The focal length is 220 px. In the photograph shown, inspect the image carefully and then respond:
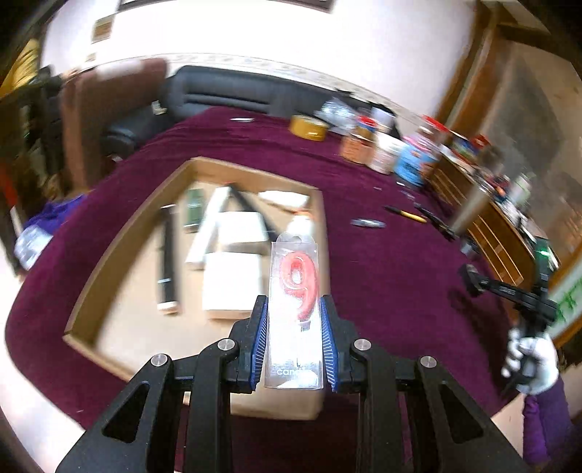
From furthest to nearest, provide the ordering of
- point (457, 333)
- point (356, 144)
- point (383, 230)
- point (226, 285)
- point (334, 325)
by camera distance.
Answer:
point (356, 144) → point (383, 230) → point (457, 333) → point (226, 285) → point (334, 325)

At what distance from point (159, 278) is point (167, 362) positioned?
0.473 ft

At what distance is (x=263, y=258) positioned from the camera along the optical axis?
0.822ft

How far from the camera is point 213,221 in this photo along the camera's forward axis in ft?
0.83

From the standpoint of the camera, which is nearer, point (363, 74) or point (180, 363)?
point (180, 363)

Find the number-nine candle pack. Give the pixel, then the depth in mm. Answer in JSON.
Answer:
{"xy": [295, 313], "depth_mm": 116}

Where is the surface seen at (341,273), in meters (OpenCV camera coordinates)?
(0.062, 0.035, 0.275)

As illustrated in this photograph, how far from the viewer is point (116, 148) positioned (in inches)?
34.87

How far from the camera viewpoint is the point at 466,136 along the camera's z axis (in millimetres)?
1085

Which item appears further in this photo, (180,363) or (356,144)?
(356,144)

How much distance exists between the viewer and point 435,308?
0.912 ft

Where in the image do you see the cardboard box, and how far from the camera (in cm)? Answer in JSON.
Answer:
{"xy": [120, 247], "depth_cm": 17.4}

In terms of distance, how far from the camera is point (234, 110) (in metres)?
0.65

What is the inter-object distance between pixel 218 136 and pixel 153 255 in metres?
0.36

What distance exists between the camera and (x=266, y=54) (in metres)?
1.20

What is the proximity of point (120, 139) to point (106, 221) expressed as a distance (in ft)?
3.65

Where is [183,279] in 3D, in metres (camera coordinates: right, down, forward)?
(-0.108, 0.034, 0.202)

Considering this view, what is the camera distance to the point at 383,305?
256 mm

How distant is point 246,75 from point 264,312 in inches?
64.75
